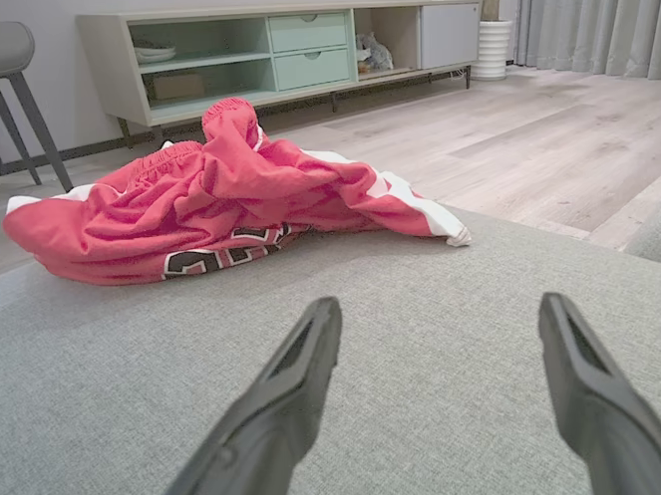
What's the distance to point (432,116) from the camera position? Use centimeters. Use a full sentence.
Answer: From the lens, point (432,116) is about 242 cm away.
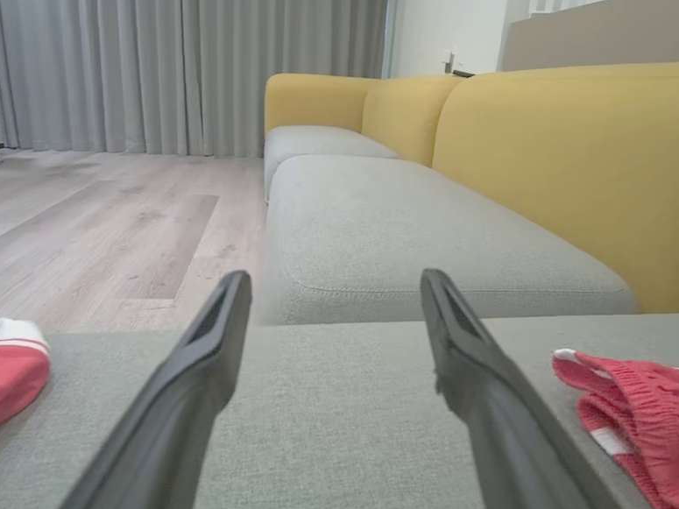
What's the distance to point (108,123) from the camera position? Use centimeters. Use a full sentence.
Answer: From the lens, point (108,123) is about 330 cm away.
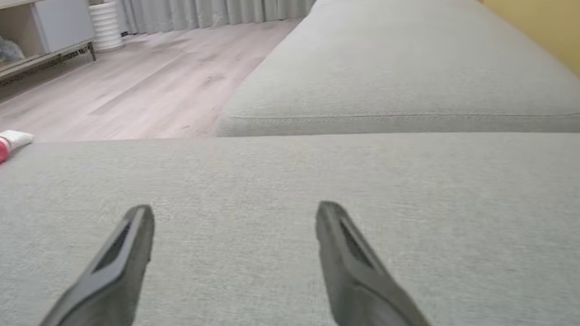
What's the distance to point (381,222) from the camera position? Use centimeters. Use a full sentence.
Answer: From the lens, point (381,222) is about 28 cm away.
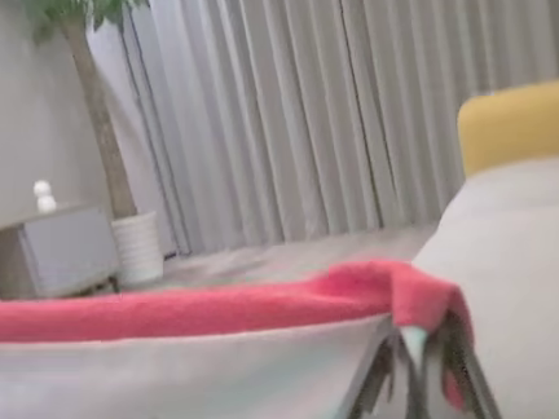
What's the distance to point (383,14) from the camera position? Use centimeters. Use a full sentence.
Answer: From the lens, point (383,14) is about 368 cm away.
